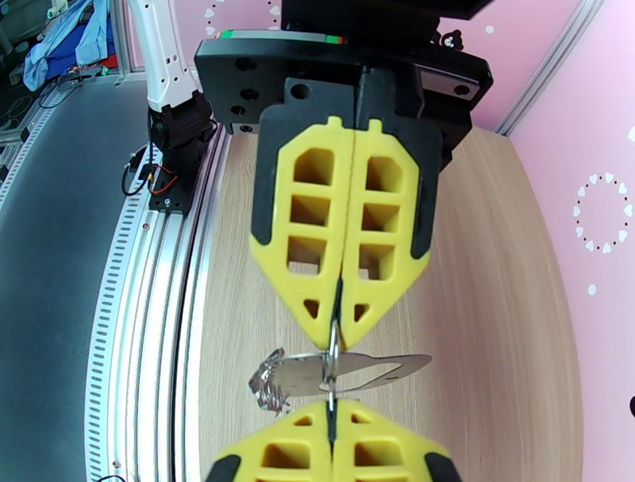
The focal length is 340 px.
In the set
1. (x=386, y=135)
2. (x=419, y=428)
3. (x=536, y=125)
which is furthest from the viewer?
(x=536, y=125)

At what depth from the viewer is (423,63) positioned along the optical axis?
9.5 centimetres

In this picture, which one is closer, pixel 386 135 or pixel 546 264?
pixel 386 135

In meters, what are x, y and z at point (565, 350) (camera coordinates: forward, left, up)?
(0.514, -0.479, -0.203)

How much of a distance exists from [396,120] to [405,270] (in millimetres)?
43

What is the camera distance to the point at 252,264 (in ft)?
1.508

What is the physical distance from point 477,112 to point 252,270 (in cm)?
74.7

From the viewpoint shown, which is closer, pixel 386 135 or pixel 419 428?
pixel 386 135

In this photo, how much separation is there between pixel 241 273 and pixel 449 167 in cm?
47.3

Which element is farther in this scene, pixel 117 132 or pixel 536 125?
pixel 536 125

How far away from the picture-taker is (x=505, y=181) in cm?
68.8

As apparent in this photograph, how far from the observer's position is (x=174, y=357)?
14.93 inches

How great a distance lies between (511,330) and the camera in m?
0.504

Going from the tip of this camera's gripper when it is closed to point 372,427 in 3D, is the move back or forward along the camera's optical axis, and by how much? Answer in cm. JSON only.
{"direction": "back", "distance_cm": 1.7}

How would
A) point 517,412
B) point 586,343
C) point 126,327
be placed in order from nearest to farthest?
point 126,327
point 517,412
point 586,343

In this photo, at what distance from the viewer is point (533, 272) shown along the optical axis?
1.903ft

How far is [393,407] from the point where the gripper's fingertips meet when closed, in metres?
0.368

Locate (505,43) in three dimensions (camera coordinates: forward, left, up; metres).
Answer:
(0.601, -0.435, 0.505)

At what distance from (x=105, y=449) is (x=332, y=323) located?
42.7 centimetres

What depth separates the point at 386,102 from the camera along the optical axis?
8.8cm

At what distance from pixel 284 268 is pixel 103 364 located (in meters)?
0.408

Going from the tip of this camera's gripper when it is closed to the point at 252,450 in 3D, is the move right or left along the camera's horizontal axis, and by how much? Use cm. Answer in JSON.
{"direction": "left", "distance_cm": 1.9}

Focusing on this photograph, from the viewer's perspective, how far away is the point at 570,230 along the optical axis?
0.591 m

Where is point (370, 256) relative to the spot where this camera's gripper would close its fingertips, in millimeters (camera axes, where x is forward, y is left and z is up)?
(7, -10, 47)

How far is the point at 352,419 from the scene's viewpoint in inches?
3.08

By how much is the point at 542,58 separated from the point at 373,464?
3.125 ft

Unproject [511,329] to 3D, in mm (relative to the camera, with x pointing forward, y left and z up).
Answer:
(505, -321, -140)
